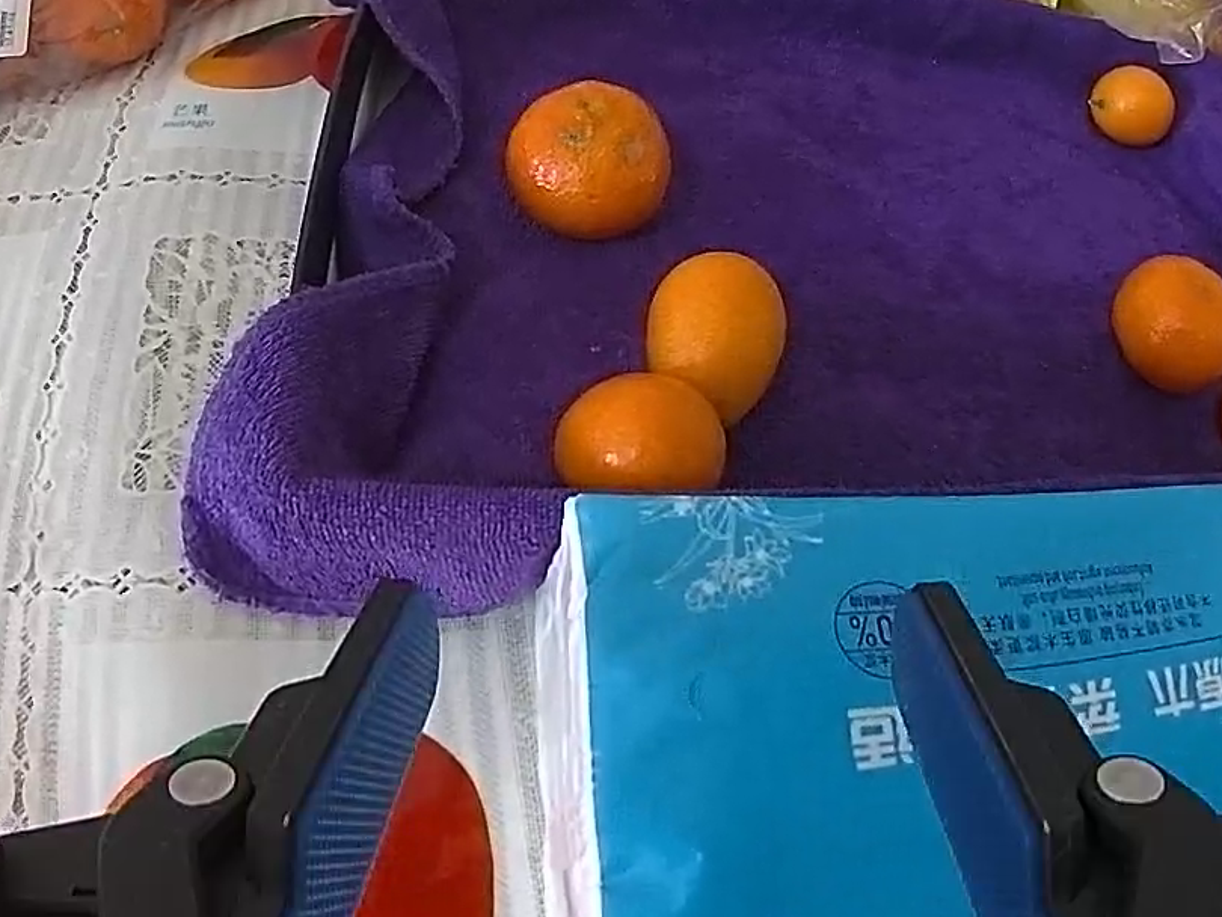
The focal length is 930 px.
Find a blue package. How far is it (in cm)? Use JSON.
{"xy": [752, 863], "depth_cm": 11.3}
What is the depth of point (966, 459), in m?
0.229
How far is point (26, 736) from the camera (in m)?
0.148
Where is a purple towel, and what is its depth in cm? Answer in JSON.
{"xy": [893, 142], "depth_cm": 29.9}
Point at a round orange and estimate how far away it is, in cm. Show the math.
Location: (584, 156)
Opposite edges: (504, 159), (670, 159)
Apparent size = 670 - 504 = 166 px
Actual size ≈ 4.2 cm
Depth = focal length * actual size / apparent size = 930 * 4.2 / 166 = 23.5 cm
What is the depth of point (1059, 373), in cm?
25.2
